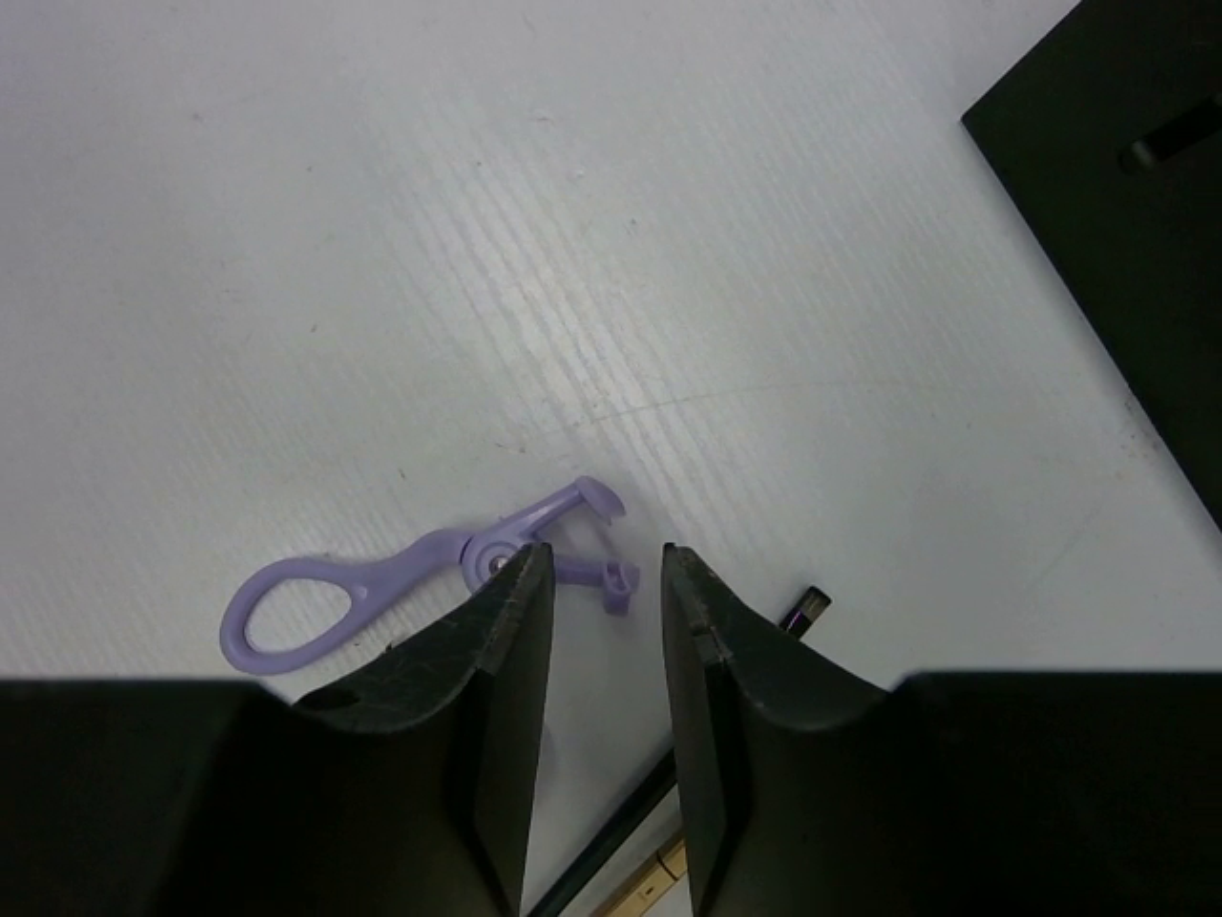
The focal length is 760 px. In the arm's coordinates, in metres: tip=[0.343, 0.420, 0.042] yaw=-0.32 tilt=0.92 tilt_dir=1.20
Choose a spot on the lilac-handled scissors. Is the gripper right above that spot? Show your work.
Lilac-handled scissors: pixel (375, 583)
Where the gripper would land: (598, 550)
Offset right in the picture: about -0.053 m
Offset up in the picture: about -0.007 m
Picture right, in the arm's axes = (cos(yaw), sin(yaw)) = (cos(-0.32), sin(-0.32)) = (0.949, -0.315)
Picture up, in the arm's axes = (-sin(yaw), cos(yaw)) = (0.315, 0.949)
Move = offset right * picture right + offset up * picture up = -0.053 * (0.949, -0.315) + (-0.007) * (0.315, 0.949) = (-0.053, 0.010) m
Target = tip + move = (0.343, 0.420) + (-0.053, 0.010) = (0.290, 0.430) m
Distance to move = sqrt((-0.053)^2 + 0.010^2) = 0.054 m
Lined up (within 0.02 m)? 0.054 >= 0.02, so no
